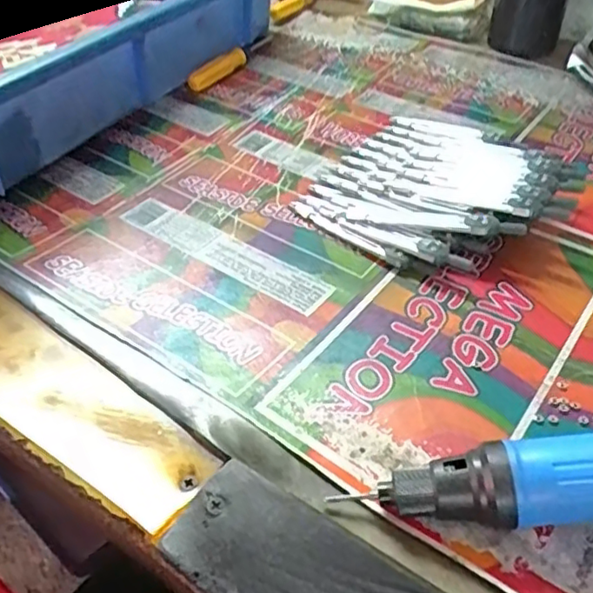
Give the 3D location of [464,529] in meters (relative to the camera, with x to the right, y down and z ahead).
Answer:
(0.069, 0.095, 0.257)

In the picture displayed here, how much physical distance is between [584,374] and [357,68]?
362mm

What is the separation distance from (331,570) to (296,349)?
0.392 ft

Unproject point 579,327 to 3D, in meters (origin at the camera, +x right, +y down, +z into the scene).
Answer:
(0.153, 0.017, 0.341)

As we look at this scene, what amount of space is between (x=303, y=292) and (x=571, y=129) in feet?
0.91

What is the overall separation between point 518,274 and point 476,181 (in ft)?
0.21

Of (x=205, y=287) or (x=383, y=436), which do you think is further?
(x=205, y=287)

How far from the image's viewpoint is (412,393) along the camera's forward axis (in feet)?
1.02

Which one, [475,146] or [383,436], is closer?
[383,436]

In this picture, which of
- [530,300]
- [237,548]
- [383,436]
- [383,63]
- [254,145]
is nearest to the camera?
[237,548]

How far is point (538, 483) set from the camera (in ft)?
0.79

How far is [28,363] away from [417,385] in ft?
0.64

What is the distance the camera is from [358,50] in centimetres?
59.5

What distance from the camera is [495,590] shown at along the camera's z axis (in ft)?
0.79

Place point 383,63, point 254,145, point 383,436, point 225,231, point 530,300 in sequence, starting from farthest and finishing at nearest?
point 383,63 > point 254,145 > point 225,231 > point 530,300 > point 383,436

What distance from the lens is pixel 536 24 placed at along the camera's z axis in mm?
571

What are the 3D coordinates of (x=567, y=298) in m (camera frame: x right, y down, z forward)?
(0.153, 0.001, 0.355)

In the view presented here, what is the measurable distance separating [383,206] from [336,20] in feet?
1.09

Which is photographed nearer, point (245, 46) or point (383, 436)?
point (383, 436)

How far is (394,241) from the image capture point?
37.6 centimetres

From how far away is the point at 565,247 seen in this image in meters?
0.39

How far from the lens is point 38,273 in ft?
1.22

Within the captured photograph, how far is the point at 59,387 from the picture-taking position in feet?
1.01
